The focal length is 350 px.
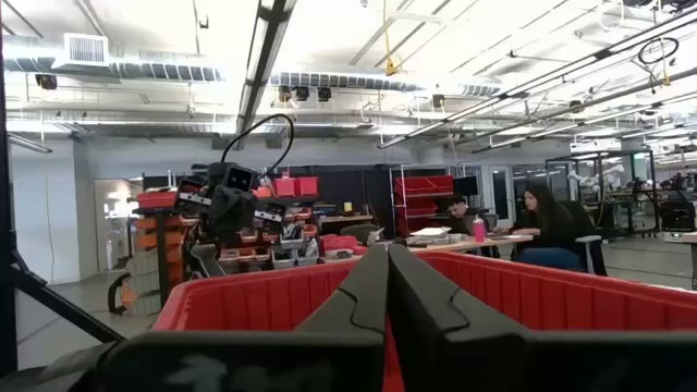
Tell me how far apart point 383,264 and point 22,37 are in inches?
177.87

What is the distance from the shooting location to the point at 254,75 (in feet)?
9.630

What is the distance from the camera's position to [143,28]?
3241 mm

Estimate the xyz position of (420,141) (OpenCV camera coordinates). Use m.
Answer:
(1.033, -0.831, 5.138)

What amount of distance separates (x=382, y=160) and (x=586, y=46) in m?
2.675

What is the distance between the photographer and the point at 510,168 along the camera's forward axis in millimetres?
5024

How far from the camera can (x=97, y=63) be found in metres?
3.170

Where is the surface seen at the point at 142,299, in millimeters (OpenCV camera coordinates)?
(-1466, 719, 2462)

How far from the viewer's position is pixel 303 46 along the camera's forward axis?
11.648ft

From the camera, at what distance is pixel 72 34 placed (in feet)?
10.251

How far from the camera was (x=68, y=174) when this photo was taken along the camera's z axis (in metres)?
4.650

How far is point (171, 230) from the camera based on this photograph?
238.8 cm

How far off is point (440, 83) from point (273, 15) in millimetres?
2618

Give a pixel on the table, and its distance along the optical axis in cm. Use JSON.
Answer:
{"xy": [473, 244], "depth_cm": 259.4}

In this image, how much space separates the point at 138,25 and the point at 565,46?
4.284m

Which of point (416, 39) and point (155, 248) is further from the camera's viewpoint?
point (416, 39)

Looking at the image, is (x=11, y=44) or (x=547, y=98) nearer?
(x=11, y=44)

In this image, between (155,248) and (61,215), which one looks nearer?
(155,248)
